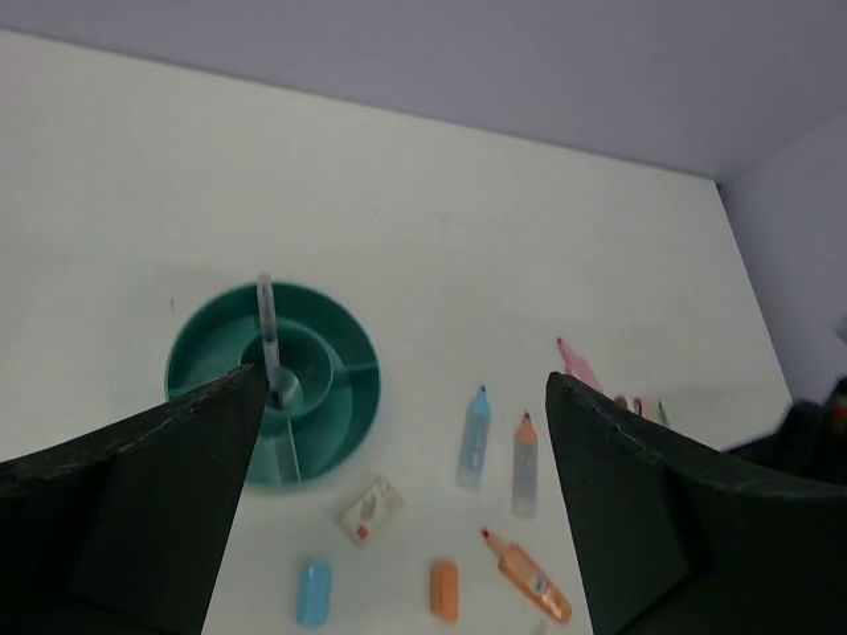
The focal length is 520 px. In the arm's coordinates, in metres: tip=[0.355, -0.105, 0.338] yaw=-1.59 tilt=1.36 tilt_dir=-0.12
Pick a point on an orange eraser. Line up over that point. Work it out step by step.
Orange eraser: at (445, 572)
Going straight down, the gripper lands at: (255, 503)
Gap right in the image ≈ 0.163 m
Gap up in the image ≈ -0.048 m
Image right, in the arm's axes = (cos(yaw), sin(yaw)) = (cos(-1.59), sin(-1.59)) = (-0.019, -1.000)
Image up, in the arm's axes = (-sin(yaw), cos(yaw)) = (1.000, -0.019)
Move = gap right * image right + gap up * image up = 0.163 * (-0.019, -1.000) + (-0.048) * (1.000, -0.019) = (-0.051, -0.162) m
Goal = tip + move = (0.355, -0.105) + (-0.051, -0.162) = (0.304, -0.267) m
Length of the move = sqrt((-0.051)^2 + (-0.162)^2) = 0.170 m
Already lined up (within 0.02 m)? 0.170 >= 0.02, so no
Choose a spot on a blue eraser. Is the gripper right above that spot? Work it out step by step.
Blue eraser: at (315, 578)
Going straight down, the gripper lands at: (255, 503)
Gap right in the image ≈ 0.052 m
Gap up in the image ≈ -0.054 m
Image right, in the arm's axes = (cos(yaw), sin(yaw)) = (cos(-1.59), sin(-1.59)) = (-0.019, -1.000)
Image up, in the arm's axes = (-sin(yaw), cos(yaw)) = (1.000, -0.019)
Move = gap right * image right + gap up * image up = 0.052 * (-0.019, -1.000) + (-0.054) * (1.000, -0.019) = (-0.055, -0.051) m
Goal = tip + move = (0.355, -0.105) + (-0.055, -0.051) = (0.300, -0.156) m
Length of the move = sqrt((-0.055)^2 + (-0.051)^2) = 0.075 m
Lined up (within 0.02 m)? 0.075 >= 0.02, so no
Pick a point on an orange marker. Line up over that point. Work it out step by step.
Orange marker: at (519, 568)
Going straight down, the gripper lands at: (255, 503)
Gap right in the image ≈ 0.238 m
Gap up in the image ≈ -0.044 m
Image right, in the arm's axes = (cos(yaw), sin(yaw)) = (cos(-1.59), sin(-1.59)) = (-0.019, -1.000)
Image up, in the arm's axes = (-sin(yaw), cos(yaw)) = (1.000, -0.019)
Move = gap right * image right + gap up * image up = 0.238 * (-0.019, -1.000) + (-0.044) * (1.000, -0.019) = (-0.049, -0.237) m
Goal = tip + move = (0.355, -0.105) + (-0.049, -0.237) = (0.306, -0.342) m
Length of the move = sqrt((-0.049)^2 + (-0.237)^2) = 0.242 m
Already lined up (within 0.02 m)? 0.242 >= 0.02, so no
